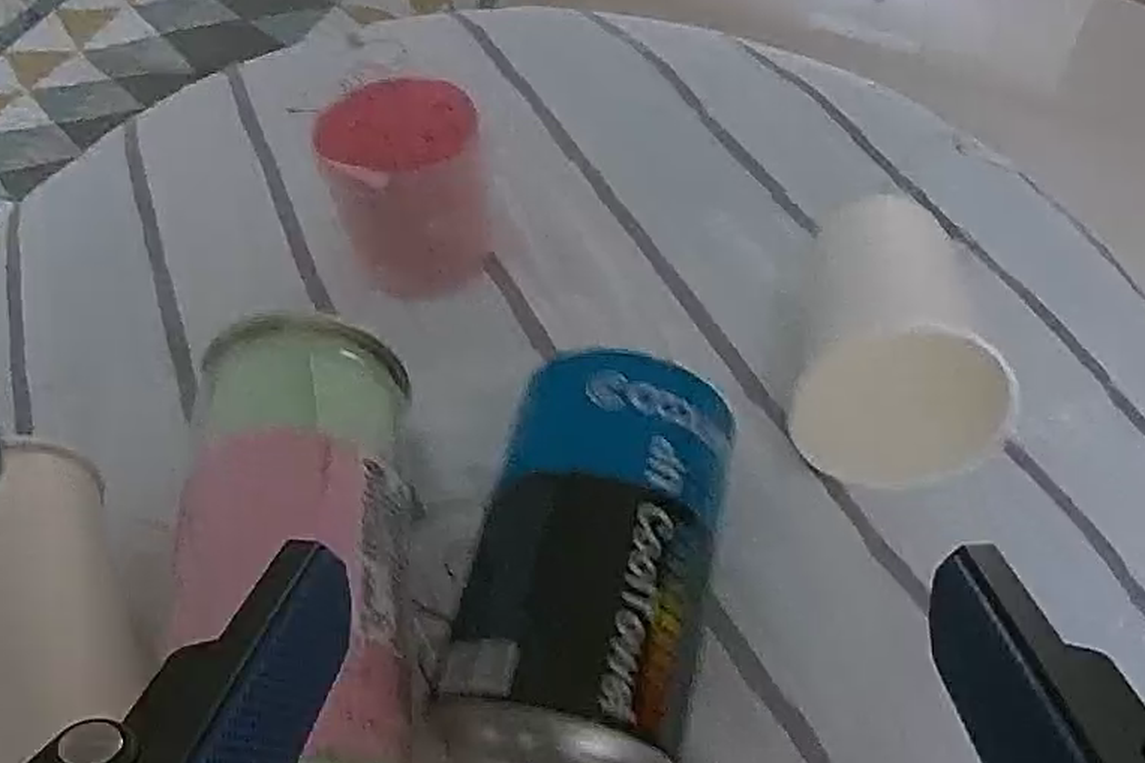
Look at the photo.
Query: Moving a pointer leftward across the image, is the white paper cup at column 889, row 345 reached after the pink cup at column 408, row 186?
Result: No.
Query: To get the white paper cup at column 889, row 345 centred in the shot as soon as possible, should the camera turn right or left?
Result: Right.
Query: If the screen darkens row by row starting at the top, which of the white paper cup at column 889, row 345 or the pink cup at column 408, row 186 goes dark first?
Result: The pink cup.
